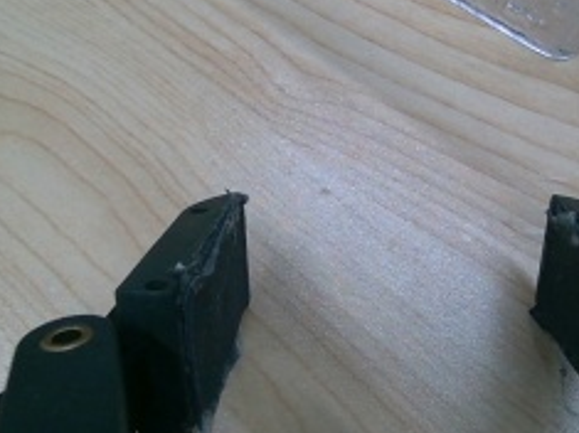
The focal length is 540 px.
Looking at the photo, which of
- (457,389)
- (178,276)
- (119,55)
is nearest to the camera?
(178,276)

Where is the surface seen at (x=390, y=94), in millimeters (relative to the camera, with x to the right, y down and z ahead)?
(25, -30, 130)

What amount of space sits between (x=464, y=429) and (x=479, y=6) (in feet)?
0.349

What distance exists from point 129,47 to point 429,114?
0.081 meters

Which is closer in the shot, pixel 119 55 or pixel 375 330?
pixel 375 330

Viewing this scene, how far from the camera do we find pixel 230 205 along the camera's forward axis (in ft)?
0.295

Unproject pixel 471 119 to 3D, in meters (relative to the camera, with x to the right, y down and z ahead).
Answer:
(0.044, -0.023, 0.125)

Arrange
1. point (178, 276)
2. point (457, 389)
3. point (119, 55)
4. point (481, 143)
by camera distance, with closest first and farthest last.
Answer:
1. point (178, 276)
2. point (457, 389)
3. point (481, 143)
4. point (119, 55)

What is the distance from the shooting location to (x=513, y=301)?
0.335ft

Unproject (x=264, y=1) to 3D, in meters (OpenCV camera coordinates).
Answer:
(-0.006, -0.060, 0.151)

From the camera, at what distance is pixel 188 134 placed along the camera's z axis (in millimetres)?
130

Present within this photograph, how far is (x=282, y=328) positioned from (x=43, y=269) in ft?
0.169

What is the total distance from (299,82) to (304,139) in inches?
0.70

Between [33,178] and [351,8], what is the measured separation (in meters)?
0.091

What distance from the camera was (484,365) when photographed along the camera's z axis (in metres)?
0.097

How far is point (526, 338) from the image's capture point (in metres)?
0.098

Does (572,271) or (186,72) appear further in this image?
(186,72)

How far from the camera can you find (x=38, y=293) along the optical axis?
0.114 metres

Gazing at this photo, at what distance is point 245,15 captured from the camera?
14.9 centimetres

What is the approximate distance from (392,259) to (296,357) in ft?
0.091

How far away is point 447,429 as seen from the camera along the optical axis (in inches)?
3.63

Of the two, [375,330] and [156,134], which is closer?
[375,330]

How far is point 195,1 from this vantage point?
6.03 inches
